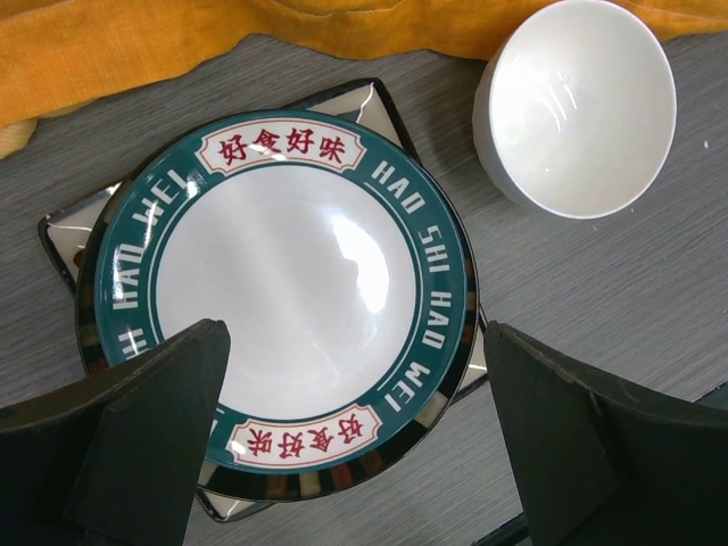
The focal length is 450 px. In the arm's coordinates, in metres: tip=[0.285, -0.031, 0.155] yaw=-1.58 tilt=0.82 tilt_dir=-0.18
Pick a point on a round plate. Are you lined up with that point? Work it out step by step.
Round plate: pixel (339, 232)
Where the gripper would land, going straight down: (319, 291)
Gap right in the image ≈ 0.012 m
Gap up in the image ≈ 0.035 m
Image right, in the arm's axes = (cos(yaw), sin(yaw)) = (cos(-1.58), sin(-1.58)) = (-0.009, -1.000)
Image up, in the arm's axes = (-sin(yaw), cos(yaw)) = (1.000, -0.009)
Move = gap right * image right + gap up * image up = 0.012 * (-0.009, -1.000) + 0.035 * (1.000, -0.009) = (0.035, -0.012) m
Target = tip + move = (0.285, -0.031) + (0.035, -0.012) = (0.320, -0.043) m
Length of the move = sqrt(0.035^2 + (-0.012)^2) = 0.037 m
Lined up (within 0.02 m)? 0.037 >= 0.02, so no
